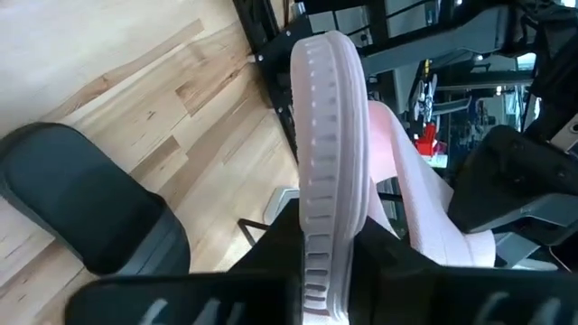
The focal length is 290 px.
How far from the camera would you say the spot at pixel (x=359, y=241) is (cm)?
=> 7.5 centimetres
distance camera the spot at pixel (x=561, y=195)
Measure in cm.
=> 15.3 centimetres
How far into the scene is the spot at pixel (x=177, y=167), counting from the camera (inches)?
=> 16.0 inches
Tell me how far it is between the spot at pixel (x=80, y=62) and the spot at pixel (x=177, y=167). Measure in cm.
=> 16.5 centimetres
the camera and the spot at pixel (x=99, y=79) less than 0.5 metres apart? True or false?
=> true
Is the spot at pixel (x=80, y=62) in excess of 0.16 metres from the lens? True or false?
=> true
